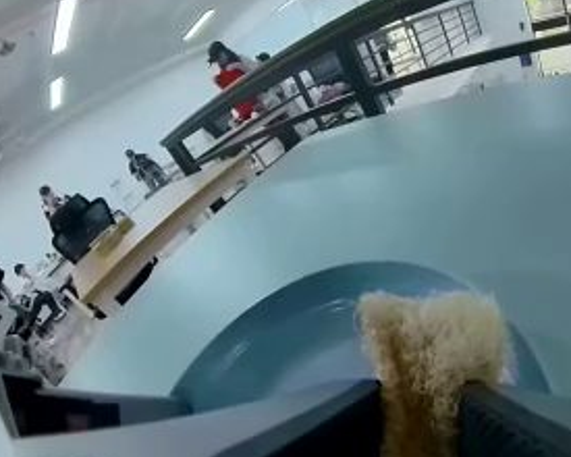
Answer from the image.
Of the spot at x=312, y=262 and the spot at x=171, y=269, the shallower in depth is the spot at x=312, y=262.
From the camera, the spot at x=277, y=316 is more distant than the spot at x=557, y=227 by 87 mm.
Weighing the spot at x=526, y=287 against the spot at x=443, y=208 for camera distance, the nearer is the spot at x=526, y=287.
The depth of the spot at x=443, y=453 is 87 mm.
